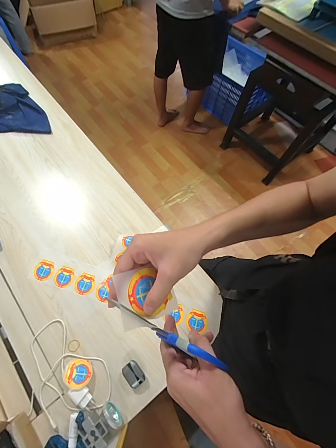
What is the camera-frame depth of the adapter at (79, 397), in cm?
59.6
